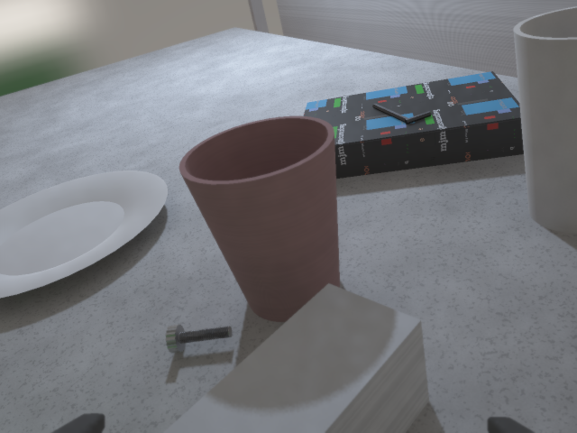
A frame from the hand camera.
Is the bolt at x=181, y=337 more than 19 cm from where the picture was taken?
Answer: yes
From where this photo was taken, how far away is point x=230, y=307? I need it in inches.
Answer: The depth is 11.0 in.
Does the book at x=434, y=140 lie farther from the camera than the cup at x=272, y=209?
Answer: yes
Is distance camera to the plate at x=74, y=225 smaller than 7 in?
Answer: no
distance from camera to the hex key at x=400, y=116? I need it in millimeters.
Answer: I'd say 388 mm.
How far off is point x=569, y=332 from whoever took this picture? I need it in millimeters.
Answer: 214 mm, roughly.
